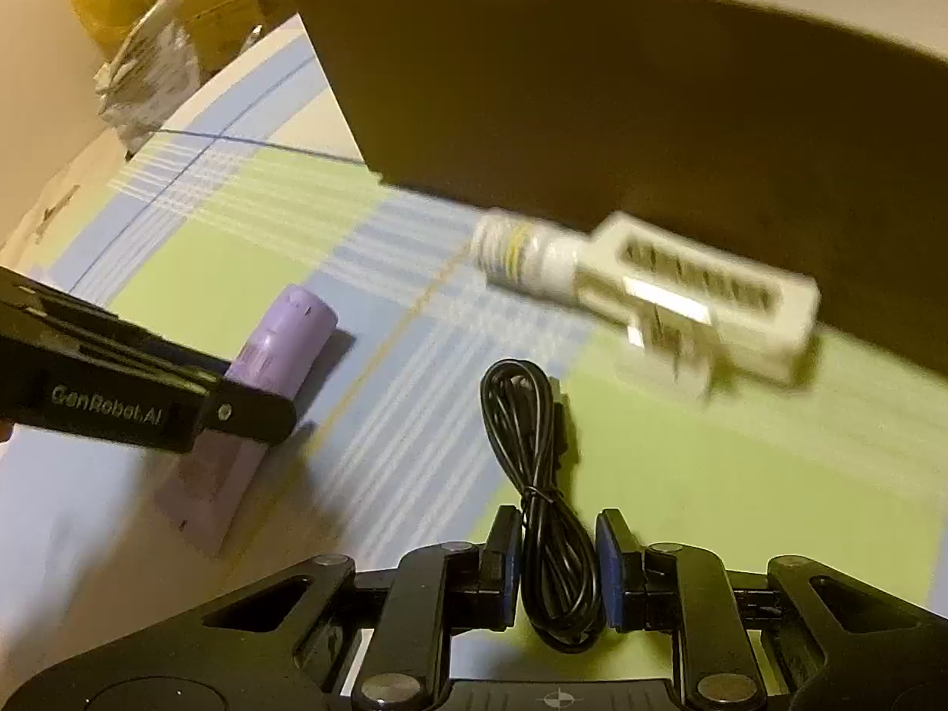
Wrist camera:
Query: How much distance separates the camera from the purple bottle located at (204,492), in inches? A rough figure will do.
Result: 7 inches
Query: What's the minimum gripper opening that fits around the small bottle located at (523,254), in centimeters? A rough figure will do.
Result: 3 centimeters
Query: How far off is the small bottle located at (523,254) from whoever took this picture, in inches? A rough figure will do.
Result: 8 inches
